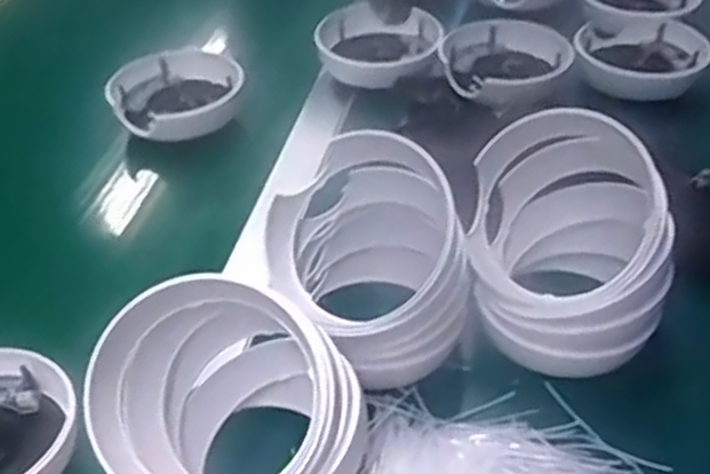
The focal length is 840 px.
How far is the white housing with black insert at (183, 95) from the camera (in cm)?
76.9
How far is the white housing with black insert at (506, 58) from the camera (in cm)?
77.1
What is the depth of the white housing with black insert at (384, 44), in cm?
80.0
